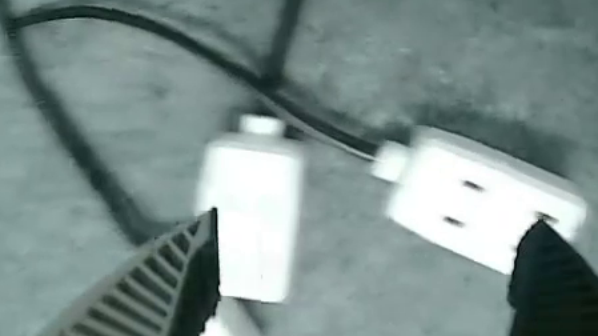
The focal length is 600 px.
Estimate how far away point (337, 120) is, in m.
0.190
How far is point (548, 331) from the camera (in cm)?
9.1
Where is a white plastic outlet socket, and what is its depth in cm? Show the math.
Location: (464, 195)
Edges: (454, 250), (496, 151)
Size in the image = sqrt((496 - 454)**2 + (250 - 151)**2) = 108 px
True size ~ 3.1 cm
Depth = focal length * true size / size in the image = 600 * 3.1 / 108 = 17.2 cm
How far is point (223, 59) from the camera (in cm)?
18.0
